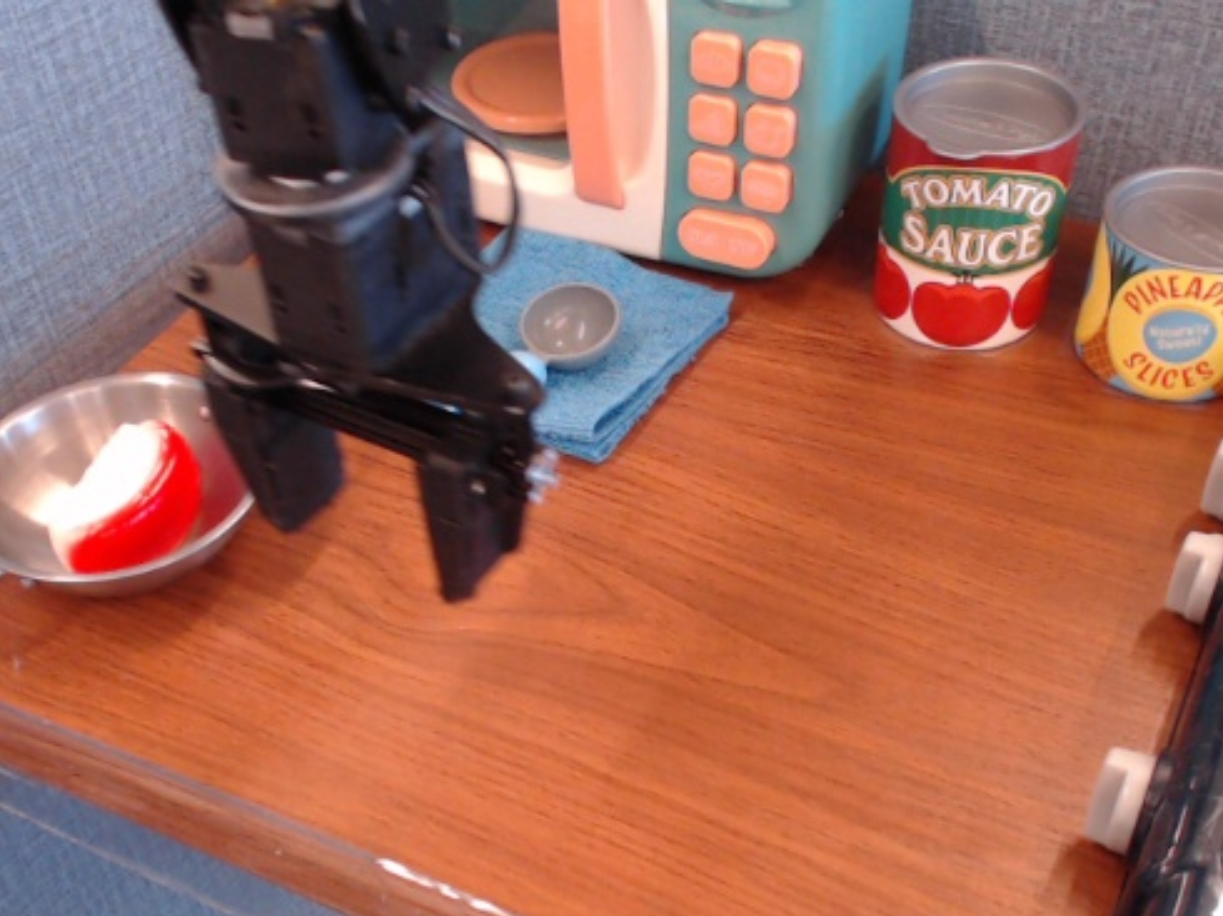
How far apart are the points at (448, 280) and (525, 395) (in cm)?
4.2
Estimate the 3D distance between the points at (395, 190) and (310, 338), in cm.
4.3
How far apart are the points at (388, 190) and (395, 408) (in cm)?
6.0
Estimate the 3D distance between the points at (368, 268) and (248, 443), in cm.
7.2
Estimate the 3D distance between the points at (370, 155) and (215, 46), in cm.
3.7
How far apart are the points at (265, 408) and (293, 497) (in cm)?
3.2
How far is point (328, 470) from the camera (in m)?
0.405
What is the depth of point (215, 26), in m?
0.291
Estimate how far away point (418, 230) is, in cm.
33.6
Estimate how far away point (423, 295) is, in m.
0.346
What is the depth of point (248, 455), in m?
0.381
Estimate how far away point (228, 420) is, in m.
0.375
